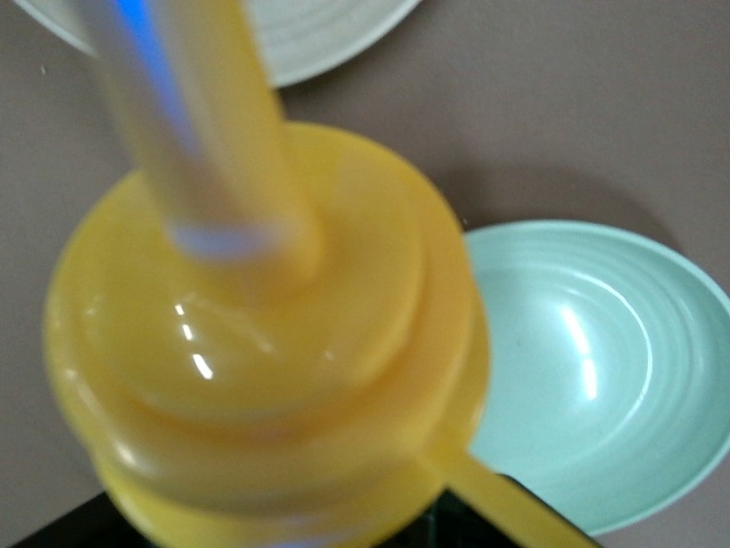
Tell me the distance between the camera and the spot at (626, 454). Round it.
10 in.
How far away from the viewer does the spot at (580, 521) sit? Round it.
I'd say 10 in.
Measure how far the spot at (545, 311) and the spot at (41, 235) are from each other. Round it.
Close to 10 in.
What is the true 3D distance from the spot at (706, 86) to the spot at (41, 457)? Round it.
Somewhere around 17 in.
